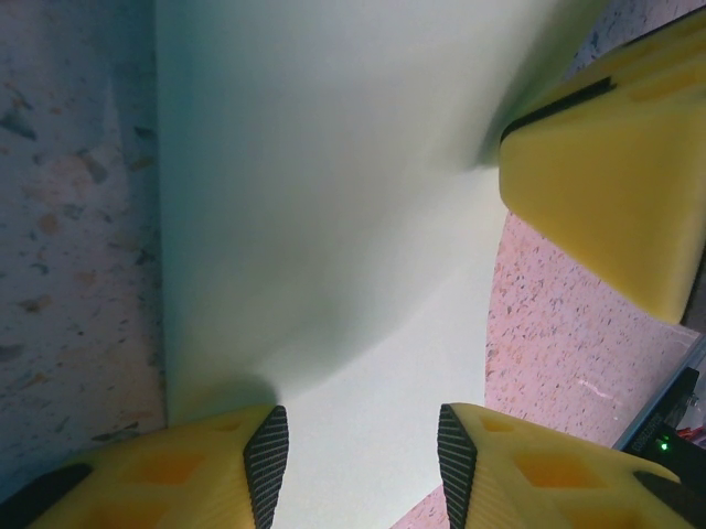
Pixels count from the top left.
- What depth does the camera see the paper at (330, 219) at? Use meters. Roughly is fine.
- 0.08 m
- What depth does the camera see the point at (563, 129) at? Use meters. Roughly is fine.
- 0.07 m
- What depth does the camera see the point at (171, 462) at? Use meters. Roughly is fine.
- 0.07 m
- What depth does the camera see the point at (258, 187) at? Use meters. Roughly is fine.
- 0.07 m
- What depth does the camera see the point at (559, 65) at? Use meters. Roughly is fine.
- 0.11 m
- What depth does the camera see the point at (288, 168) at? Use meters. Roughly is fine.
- 0.07 m
